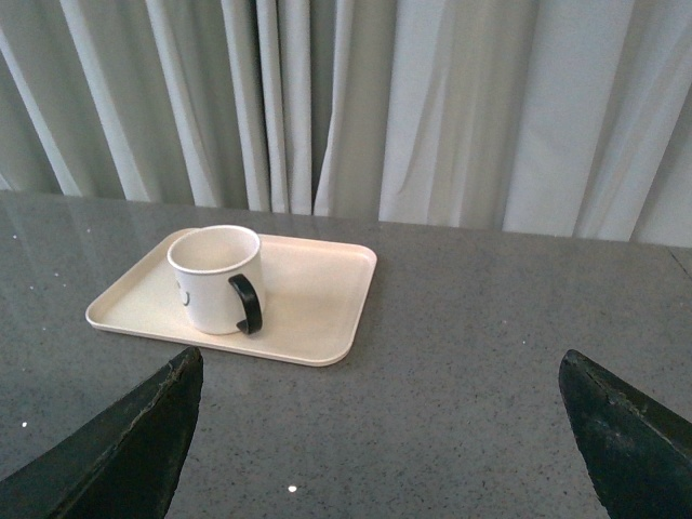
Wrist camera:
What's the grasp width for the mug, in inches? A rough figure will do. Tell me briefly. 3 inches wide.
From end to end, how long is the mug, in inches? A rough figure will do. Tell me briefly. I'd put the mug at 5 inches.
